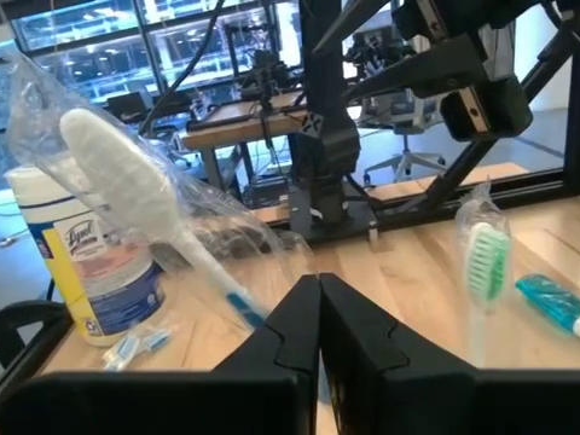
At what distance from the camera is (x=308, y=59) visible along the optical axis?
47.2 centimetres

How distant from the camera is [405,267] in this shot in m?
0.481

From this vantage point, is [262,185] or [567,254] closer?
[567,254]

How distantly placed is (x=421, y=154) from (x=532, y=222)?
298.0 cm

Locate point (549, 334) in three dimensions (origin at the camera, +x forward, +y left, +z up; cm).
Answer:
(34.1, -22.7, -10.2)

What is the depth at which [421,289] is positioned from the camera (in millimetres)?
436

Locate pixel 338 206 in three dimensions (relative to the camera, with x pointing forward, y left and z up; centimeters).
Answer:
(56.8, -7.0, 1.7)

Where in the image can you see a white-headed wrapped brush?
[120,163]

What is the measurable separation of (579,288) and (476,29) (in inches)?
11.78

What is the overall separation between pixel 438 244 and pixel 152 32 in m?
4.632

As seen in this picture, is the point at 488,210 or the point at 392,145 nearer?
the point at 488,210

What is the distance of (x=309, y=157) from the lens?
1.740 ft

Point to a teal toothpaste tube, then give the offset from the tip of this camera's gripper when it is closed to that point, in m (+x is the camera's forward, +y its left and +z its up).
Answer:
(555,307), offset (0.237, -0.227, -0.060)

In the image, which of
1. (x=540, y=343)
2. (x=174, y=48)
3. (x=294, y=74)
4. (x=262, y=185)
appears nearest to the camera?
(x=540, y=343)

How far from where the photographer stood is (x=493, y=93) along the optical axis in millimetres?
240

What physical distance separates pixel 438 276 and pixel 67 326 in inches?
18.17

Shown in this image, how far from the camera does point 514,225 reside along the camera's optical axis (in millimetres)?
526

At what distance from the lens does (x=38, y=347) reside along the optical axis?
0.446m

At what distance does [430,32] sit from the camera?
0.243m
